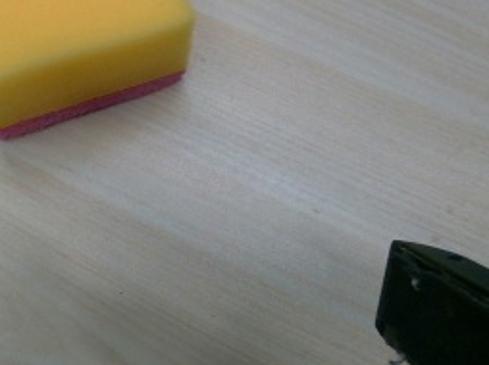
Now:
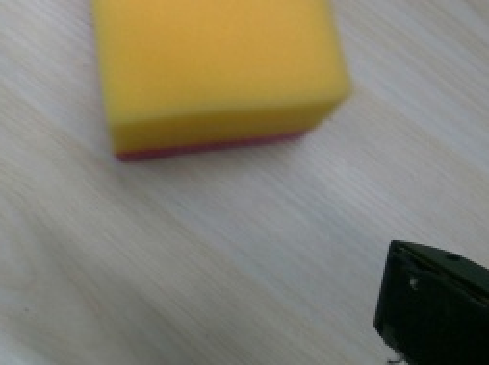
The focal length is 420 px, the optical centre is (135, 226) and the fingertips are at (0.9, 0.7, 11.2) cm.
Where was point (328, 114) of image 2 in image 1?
[191, 49]
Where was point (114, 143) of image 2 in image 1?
out of view
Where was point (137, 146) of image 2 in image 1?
[11, 118]
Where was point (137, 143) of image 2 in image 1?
[8, 113]
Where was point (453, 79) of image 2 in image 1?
[311, 2]
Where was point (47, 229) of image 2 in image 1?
out of view
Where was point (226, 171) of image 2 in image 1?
[111, 129]
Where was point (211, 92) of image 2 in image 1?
[57, 40]
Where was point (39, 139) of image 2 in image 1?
out of view
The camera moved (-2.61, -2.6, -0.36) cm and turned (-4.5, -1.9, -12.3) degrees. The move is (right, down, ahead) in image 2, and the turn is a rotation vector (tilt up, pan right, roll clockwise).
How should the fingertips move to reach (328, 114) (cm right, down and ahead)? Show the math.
In image 1: (191, 49)
Lens distortion: small
With the camera's turn undone = (191, 49) rotated by (4.5, 1.9, 12.3) degrees = (249, 26)
Shift in y = 26 - 114 = -88 px
Pixels from centre = 26 - 226 = -200 px
Depth = (focal length * move down - pixels from centre * move ahead) / shift = (420 * (-2.6) - (-200) * (-0.36)) / (-88) = (-1092 - 72) / (-88) = -1164 / (-88) = 13.2 cm
Right of the camera = (x - centre x) * depth / focal length = (328 - 135) * 13.2 / 420 = 6.1 cm
Down from the camera = (y - centre y) * depth / focal length = (114 - 226) * 13.2 / 420 = -3.5 cm
From the fingertips = (right, down, depth) - fingertips = (6.1, -3.5, 13.2) - (0.9, 0.7, 11.2) = (5.2, -4.2, 2.0) cm
Would the fingertips close on that exact spot? no
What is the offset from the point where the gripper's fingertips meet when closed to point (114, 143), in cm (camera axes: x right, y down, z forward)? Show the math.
In image 1: out of view, so can't triangulate
Depth by eye ~ 12.6 cm
Right of the camera = (x - centre x) * depth / focal length = (114 - 135) * 12.6 / 420 = -0.6 cm
Down from the camera = (y - centre y) * depth / focal length = (143 - 226) * 12.6 / 420 = -2.5 cm
From the fingertips = (right, down, depth) - fingertips = (-0.6, -2.5, 12.6) - (0.9, 0.7, 11.2) = (-1.5, -3.2, 1.4) cm
Would the fingertips close on that exact spot? no
